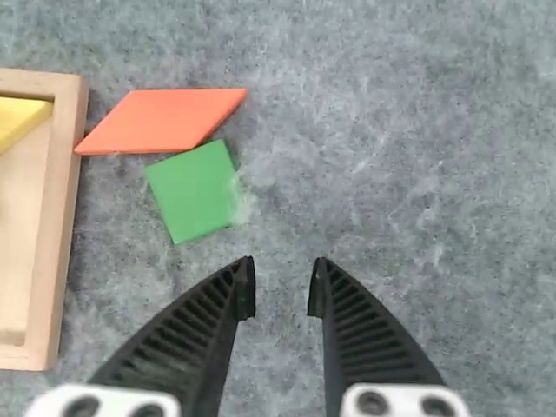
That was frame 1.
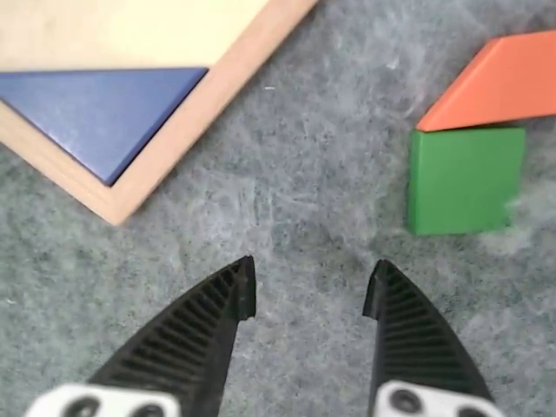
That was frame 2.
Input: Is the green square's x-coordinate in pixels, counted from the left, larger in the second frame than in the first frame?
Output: yes
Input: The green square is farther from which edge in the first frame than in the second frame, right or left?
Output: right
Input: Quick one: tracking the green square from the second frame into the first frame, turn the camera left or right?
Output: left
